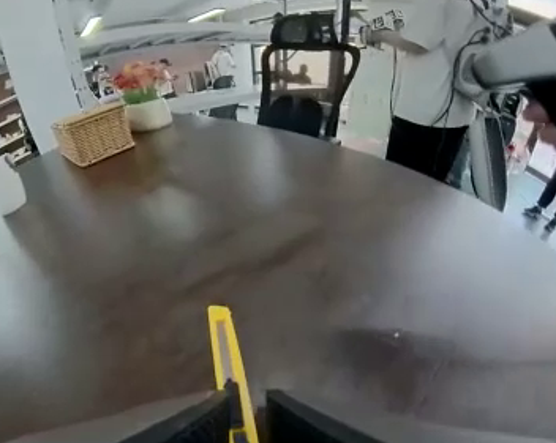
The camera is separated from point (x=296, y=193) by 11 inches.
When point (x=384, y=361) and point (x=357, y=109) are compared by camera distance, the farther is point (x=357, y=109).
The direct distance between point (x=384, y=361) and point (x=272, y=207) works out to 7 inches.
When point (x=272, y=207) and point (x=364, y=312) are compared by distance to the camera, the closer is point (x=364, y=312).
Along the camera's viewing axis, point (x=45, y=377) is 3 inches out.
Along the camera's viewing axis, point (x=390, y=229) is 9 inches out.
